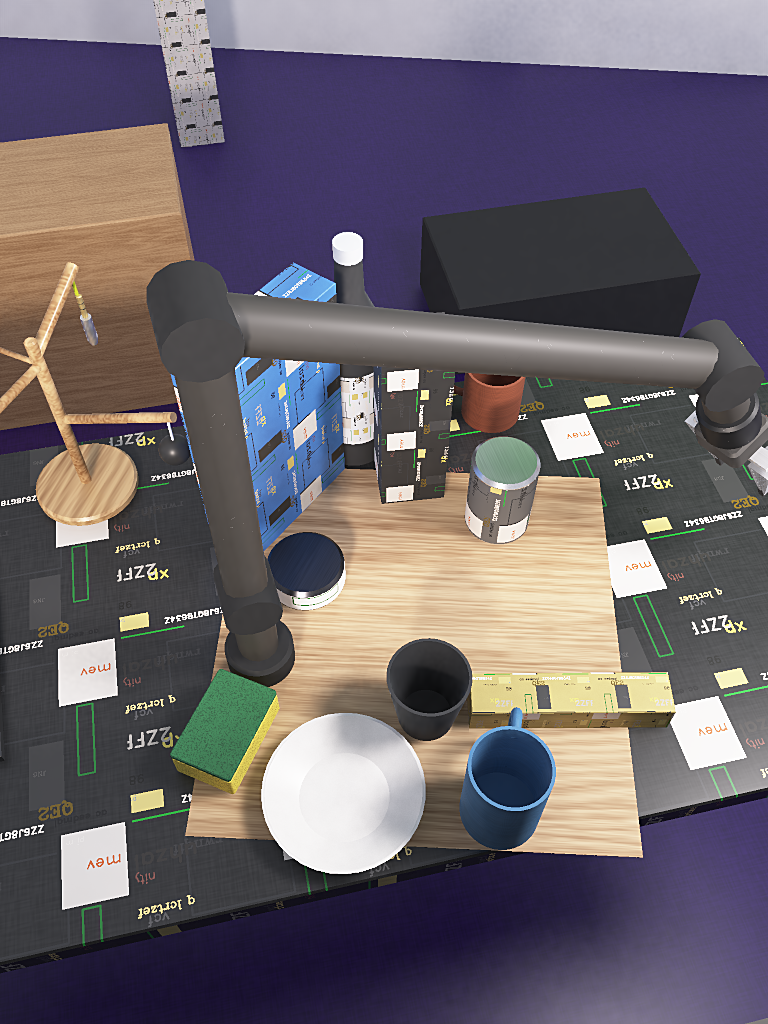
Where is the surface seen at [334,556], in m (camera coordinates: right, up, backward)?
(-0.054, -0.048, -1.022)

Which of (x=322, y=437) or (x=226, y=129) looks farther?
(x=226, y=129)

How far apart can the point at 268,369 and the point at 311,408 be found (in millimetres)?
115

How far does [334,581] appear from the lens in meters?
1.00

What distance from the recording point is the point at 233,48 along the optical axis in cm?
344.0

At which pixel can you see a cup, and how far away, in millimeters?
(428, 686), 958 millimeters

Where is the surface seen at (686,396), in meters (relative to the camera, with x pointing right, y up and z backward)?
(0.391, 0.149, -1.214)

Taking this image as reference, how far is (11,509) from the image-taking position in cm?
110.3

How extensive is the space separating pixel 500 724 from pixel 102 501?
1.709 ft

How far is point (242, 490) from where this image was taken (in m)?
0.73

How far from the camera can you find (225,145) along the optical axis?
307.3 centimetres

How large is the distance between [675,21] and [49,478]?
9.884 ft

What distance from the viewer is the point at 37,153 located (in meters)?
2.08

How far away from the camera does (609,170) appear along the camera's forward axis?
299.6cm

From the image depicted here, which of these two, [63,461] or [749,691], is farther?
[63,461]

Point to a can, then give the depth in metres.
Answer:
(501, 489), 0.989 metres

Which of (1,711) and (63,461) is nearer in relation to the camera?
(1,711)

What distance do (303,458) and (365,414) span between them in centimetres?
9.4

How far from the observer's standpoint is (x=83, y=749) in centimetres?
92.8
